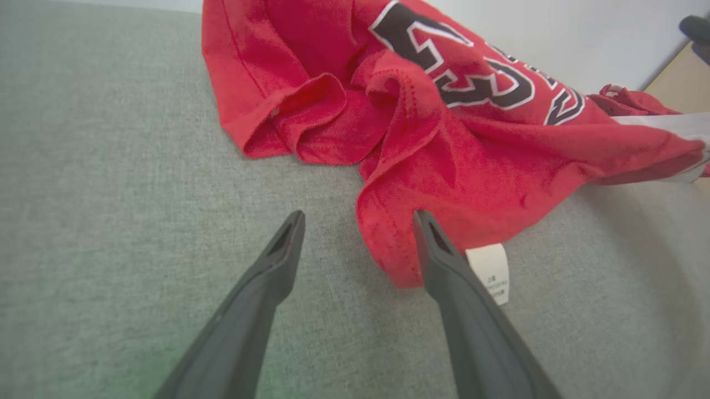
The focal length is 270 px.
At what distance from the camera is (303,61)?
0.562 feet

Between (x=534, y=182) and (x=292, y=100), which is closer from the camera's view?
(x=292, y=100)

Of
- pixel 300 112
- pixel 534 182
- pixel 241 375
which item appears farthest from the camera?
pixel 534 182

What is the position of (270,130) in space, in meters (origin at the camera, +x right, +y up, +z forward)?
(-0.049, 0.047, 0.155)

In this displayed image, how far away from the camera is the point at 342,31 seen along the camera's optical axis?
6.21 inches

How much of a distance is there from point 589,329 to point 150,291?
0.225 meters

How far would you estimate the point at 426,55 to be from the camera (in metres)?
0.159

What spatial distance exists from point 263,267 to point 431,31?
0.528ft

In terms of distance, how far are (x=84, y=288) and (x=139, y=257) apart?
20 mm

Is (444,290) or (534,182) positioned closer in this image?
(444,290)

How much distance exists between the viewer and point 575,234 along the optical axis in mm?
198

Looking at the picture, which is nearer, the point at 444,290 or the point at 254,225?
the point at 444,290

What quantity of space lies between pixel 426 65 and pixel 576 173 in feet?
0.451

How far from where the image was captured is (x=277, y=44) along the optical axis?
0.158 metres

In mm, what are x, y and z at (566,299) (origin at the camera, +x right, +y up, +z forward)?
(130, -55, 159)

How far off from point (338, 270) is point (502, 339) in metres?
0.079

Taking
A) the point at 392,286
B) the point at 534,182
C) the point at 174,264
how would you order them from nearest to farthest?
the point at 174,264
the point at 392,286
the point at 534,182

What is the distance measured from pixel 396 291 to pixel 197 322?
0.086 m

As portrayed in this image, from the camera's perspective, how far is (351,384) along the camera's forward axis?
104 mm

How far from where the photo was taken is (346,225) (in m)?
0.141

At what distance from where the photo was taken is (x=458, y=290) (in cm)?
7.3

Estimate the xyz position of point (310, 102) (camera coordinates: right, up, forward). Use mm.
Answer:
(-27, 65, 160)

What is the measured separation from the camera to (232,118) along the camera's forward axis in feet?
0.496
